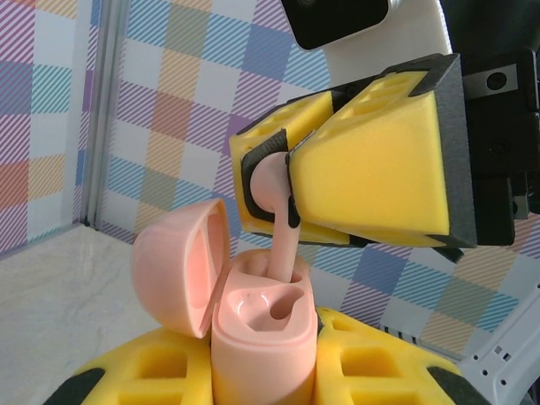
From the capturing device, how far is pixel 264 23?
0.658 meters

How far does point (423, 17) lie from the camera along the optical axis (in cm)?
13.4

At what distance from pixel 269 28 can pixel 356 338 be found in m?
0.690

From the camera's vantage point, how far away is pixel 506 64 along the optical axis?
120 mm

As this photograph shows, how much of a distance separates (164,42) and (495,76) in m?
0.722

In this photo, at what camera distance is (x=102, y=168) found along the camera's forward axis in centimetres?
81.4

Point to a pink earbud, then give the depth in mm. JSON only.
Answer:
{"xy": [281, 236], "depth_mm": 81}

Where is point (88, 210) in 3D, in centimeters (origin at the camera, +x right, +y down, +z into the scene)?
(-44.5, 1.8, 83.6)

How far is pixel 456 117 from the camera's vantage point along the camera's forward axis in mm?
95

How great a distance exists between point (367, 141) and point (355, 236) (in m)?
0.066

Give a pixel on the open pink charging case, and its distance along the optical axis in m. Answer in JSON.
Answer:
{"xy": [262, 349], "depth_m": 0.057}

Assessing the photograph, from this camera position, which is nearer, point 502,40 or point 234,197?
point 502,40

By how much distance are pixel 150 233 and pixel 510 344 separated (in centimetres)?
45.8

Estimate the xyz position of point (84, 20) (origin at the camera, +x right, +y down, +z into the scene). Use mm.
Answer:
(-364, -356, 662)

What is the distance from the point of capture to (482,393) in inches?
15.30

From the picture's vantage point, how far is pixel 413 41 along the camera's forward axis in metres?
0.141

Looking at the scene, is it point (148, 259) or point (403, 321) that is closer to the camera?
point (148, 259)

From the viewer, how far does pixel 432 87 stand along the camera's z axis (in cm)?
8.2
